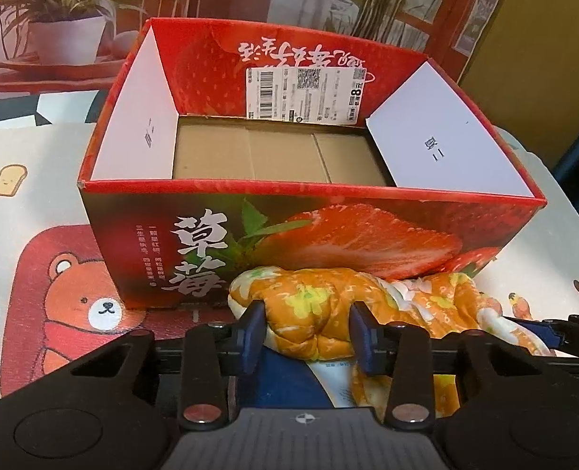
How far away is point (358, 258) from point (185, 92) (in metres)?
0.247

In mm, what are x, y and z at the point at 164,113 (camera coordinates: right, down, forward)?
(-115, -110, 293)

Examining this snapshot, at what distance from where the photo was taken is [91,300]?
0.225 m

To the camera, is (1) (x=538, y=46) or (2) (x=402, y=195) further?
(1) (x=538, y=46)

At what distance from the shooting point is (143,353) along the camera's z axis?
0.268ft

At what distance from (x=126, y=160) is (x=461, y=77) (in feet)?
2.061

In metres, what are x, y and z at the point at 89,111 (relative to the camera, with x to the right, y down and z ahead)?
(-0.241, -0.144, 0.353)

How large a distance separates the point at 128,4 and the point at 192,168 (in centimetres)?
32.5

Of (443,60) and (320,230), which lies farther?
(443,60)

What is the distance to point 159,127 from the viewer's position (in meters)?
0.269

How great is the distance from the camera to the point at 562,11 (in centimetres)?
37.5

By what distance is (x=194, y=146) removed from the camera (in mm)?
332

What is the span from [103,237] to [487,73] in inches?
26.79

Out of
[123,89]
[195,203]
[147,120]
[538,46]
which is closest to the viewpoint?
[195,203]

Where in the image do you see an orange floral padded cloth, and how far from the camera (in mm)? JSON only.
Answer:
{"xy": [312, 303], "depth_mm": 155}

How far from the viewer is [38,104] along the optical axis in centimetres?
34.8

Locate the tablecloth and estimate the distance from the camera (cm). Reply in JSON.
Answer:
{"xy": [75, 298], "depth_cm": 22.2}

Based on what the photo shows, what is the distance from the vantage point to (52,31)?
1.268ft

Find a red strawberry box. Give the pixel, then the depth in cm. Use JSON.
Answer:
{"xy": [312, 237], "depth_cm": 18.7}

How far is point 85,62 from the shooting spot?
44.8cm
